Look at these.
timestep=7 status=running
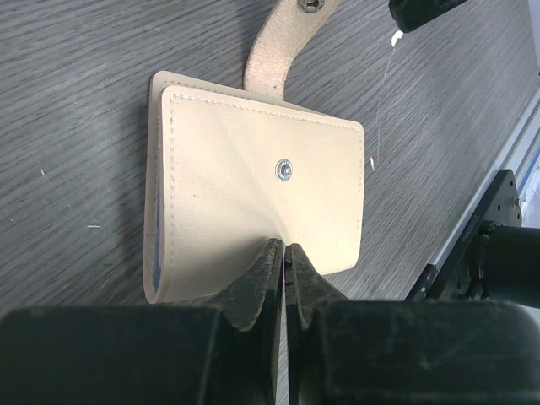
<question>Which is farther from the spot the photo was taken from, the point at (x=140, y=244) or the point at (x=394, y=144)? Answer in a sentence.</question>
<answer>The point at (x=394, y=144) is deeper.</answer>
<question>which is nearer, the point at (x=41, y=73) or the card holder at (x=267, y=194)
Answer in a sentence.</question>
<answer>The point at (x=41, y=73) is nearer.</answer>
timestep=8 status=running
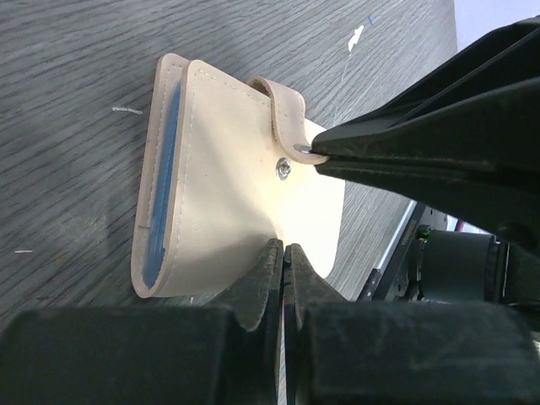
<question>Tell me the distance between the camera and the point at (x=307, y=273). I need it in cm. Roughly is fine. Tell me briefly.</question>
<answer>Roughly 10 centimeters.</answer>
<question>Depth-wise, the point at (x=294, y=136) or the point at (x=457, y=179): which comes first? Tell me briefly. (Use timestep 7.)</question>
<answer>Should be the point at (x=294, y=136).</answer>
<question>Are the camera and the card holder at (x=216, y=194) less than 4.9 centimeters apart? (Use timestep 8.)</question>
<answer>no</answer>
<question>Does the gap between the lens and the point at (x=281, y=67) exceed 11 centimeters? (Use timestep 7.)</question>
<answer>yes</answer>
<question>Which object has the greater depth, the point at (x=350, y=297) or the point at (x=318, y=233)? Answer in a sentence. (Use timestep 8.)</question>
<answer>The farther one is the point at (x=350, y=297).</answer>
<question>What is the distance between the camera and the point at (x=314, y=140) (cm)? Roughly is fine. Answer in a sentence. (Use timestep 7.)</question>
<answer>It's roughly 16 centimeters from the lens.</answer>
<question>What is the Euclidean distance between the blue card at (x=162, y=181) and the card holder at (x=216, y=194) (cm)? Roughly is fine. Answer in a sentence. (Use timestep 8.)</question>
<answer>That's roughly 2 centimeters.</answer>
